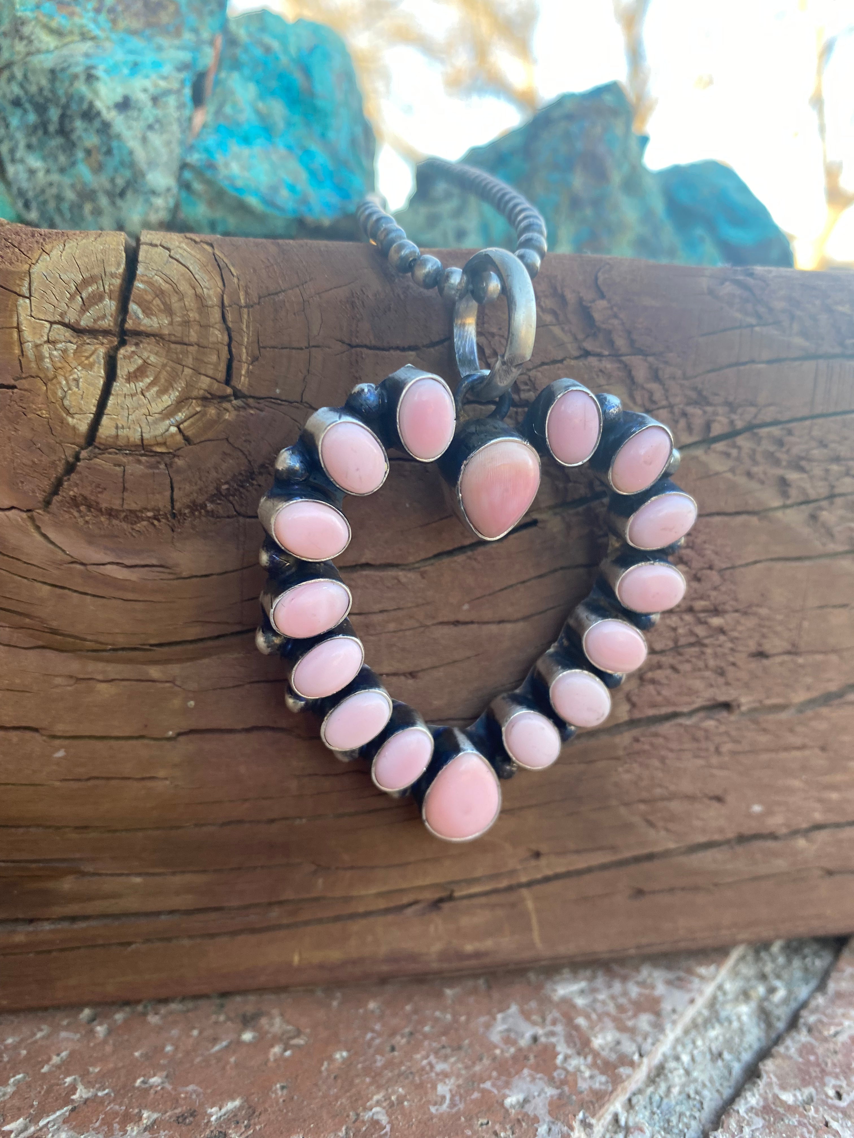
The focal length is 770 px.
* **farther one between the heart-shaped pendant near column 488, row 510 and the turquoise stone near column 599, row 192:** the turquoise stone
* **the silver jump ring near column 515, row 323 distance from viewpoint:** 79 mm
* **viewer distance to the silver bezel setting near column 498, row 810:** 90 mm
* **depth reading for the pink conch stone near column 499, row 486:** 81 mm
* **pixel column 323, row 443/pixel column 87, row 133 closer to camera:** pixel column 323, row 443
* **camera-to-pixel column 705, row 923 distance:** 101 mm
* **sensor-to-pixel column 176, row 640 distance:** 85 mm
